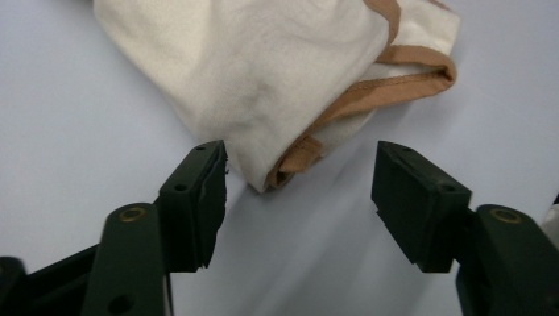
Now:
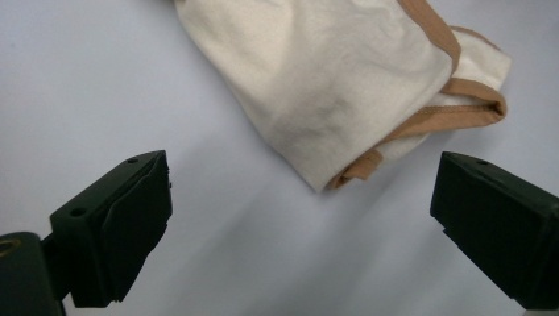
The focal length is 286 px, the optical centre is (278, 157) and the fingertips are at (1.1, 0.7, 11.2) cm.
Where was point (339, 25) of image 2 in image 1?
[259, 1]
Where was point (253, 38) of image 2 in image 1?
[167, 28]
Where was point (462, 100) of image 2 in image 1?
[408, 69]
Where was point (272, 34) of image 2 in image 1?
[188, 22]
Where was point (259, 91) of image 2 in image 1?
[179, 86]
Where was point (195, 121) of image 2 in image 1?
[126, 130]
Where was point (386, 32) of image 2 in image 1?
[316, 3]
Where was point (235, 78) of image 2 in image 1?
[153, 75]
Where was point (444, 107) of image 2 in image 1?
[388, 79]
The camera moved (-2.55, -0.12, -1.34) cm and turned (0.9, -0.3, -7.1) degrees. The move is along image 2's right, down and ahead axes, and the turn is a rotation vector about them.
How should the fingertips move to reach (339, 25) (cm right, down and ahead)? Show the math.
Match in image 1: (259, 1)
Lens distortion: small
With the camera's turn undone = (259, 1) rotated by (-0.9, 0.3, 7.1) degrees = (280, 6)
Disparity in x = 280 − 339 = -59 px
Pixels from centre = 280 − 278 = 2 px
Depth = (focal length × move right − pixels from centre × move ahead) ÷ disparity = (286 × (-2.55) − 2 × (-1.34)) ÷ (-59) = (-729.3 − (-2.68)) ÷ (-59) = -726.62 ÷ (-59) = 12.3 cm
Right of the camera = (x − centre x) × depth ÷ focal length = (339 − 278) × 12.3 ÷ 286 = 2.6 cm
Down from the camera = (y − centre y) × depth ÷ focal length = (25 − 157) × 12.3 ÷ 286 = -5.7 cm
From the fingertips = (right, down, depth) − fingertips = (2.6, -5.7, 12.3) − (1.1, 0.7, 11.2) = (1.5, -6.4, 1.1) cm
If I closed now, would that point be between the fingertips? no
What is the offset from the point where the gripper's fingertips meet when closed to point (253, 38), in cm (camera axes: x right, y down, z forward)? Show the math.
Match in image 1: (167, 28)
Lens distortion: small
With the camera's turn undone = (167, 28) rotated by (-0.9, 0.3, 7.1) degrees = (186, 21)
Disparity in x = 186 − 253 = -67 px
Pixels from centre = 186 − 278 = -92 px
Depth = (focal length × move right − pixels from centre × move ahead) ÷ disparity = (286 × (-2.55) − (-92) × (-1.34)) ÷ (-67) = (-729.3 − 123.28) ÷ (-67) = -852.58 ÷ (-67) = 12.7 cm
Right of the camera = (x − centre x) × depth ÷ focal length = (253 − 278) × 12.7 ÷ 286 = -1.1 cm
Down from the camera = (y − centre y) × depth ÷ focal length = (38 − 157) × 12.7 ÷ 286 = -5.3 cm
From the fingertips = (right, down, depth) − fingertips = (-1.1, -5.3, 12.7) − (1.1, 0.7, 11.2) = (-2.2, -6.0, 1.5) cm
If I closed now, would that point be between the fingertips? no
